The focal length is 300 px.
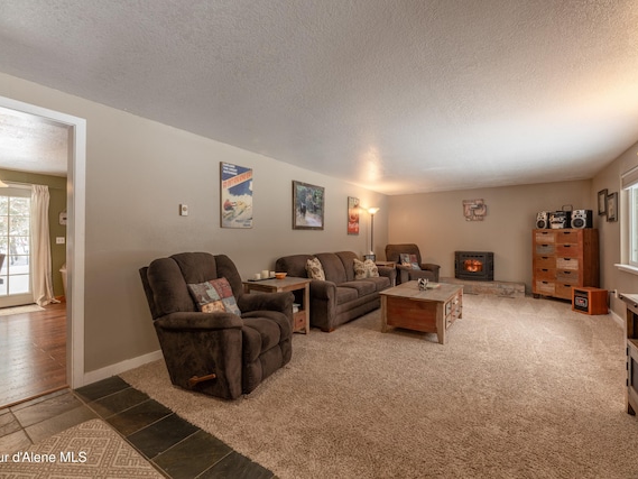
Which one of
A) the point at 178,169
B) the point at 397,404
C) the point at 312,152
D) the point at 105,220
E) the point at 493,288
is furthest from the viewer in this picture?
the point at 493,288

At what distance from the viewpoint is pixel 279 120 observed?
284 cm

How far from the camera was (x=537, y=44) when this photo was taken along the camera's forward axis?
65.1 inches

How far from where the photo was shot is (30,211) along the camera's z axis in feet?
17.8

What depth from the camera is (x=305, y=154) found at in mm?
3989

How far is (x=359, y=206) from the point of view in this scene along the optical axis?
21.0 ft

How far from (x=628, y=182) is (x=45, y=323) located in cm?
795

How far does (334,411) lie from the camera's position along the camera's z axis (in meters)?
2.00

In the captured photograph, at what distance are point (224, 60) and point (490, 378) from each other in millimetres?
3087

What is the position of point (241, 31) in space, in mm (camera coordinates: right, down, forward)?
(-416, -1122, 1616)

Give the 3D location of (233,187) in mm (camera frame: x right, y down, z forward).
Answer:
(-1038, -633, 3666)

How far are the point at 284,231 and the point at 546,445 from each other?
11.8 ft

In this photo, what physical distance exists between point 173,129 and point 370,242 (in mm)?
4804

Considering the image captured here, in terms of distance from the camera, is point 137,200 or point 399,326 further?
point 399,326

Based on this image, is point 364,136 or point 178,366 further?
point 364,136

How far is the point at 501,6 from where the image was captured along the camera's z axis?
1.39 meters

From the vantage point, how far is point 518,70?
1.92 metres

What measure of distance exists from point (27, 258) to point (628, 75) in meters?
8.24

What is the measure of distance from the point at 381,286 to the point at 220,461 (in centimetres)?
371

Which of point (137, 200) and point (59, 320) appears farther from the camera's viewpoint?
point (59, 320)

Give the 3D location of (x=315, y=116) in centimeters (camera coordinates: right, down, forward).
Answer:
(-3, -114, 273)

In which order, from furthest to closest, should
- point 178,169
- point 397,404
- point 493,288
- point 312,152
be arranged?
1. point 493,288
2. point 312,152
3. point 178,169
4. point 397,404

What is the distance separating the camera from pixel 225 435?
1.79 m
